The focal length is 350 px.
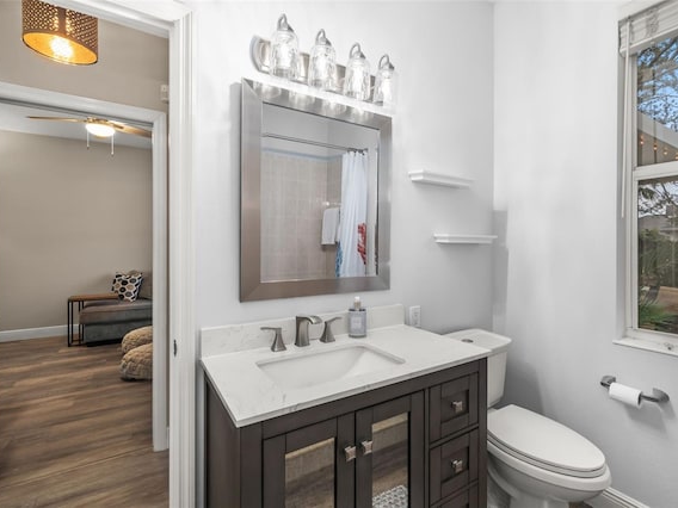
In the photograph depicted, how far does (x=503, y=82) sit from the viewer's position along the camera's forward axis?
6.94 feet

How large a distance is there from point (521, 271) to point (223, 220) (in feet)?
5.51

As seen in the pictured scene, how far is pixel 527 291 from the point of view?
6.56 ft

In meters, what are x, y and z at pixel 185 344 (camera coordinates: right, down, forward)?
(-0.55, 0.32, 1.28)

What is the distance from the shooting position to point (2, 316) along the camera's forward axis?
15.2 feet

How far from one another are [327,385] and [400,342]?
0.54 meters

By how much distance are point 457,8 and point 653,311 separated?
6.26 feet

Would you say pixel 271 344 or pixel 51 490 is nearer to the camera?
pixel 271 344

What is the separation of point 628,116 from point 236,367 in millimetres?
2035

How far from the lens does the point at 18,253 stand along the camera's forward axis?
471 cm

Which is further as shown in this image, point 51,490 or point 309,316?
point 51,490

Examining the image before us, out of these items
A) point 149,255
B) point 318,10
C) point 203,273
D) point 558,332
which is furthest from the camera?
point 149,255

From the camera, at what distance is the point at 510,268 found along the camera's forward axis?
82.5 inches

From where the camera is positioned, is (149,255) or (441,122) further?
(149,255)

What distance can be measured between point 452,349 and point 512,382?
101cm

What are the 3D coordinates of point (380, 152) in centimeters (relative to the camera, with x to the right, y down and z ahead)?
(20, -50, 171)

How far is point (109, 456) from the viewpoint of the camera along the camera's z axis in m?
2.16

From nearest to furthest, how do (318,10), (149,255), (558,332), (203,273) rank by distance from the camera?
(203,273) → (318,10) → (558,332) → (149,255)

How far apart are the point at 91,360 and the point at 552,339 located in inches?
173

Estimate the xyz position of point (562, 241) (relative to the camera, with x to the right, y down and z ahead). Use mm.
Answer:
(1192, -66, 1812)

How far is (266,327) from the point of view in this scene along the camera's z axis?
4.54 feet

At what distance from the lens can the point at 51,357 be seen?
13.1ft

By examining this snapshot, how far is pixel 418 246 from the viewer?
1.86 metres
